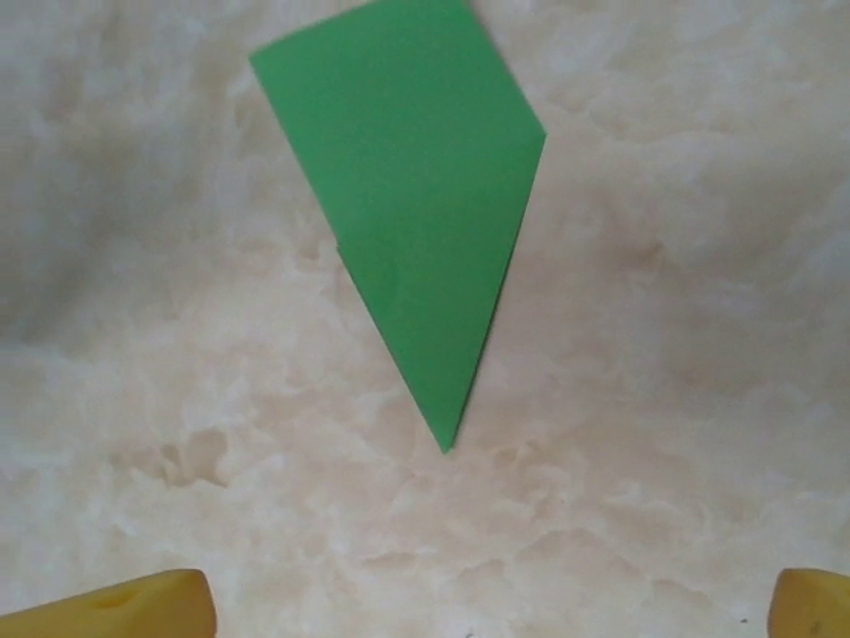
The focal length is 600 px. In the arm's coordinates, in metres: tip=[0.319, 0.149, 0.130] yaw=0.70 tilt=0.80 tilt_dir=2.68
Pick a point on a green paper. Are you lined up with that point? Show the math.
Green paper: pixel (408, 123)
Where the gripper would land if it went straight down: (626, 565)
Offset right in the picture ≈ -0.080 m
Offset up in the picture ≈ 0.183 m
Picture right, in the arm's axes = (cos(yaw), sin(yaw)) = (cos(0.70), sin(0.70)) = (0.765, 0.644)
Picture up, in the arm's axes = (-sin(yaw), cos(yaw)) = (-0.644, 0.765)
Move = offset right · picture right + offset up · picture up = -0.080 · (0.765, 0.644) + 0.183 · (-0.644, 0.765) = (-0.179, 0.088) m
Goal = tip + move = (0.319, 0.149) + (-0.179, 0.088) = (0.140, 0.237) m
Length of the move = √((-0.179)² + 0.088²) = 0.199 m
Lined up (within 0.02 m)? 0.199 ≥ 0.02, so no
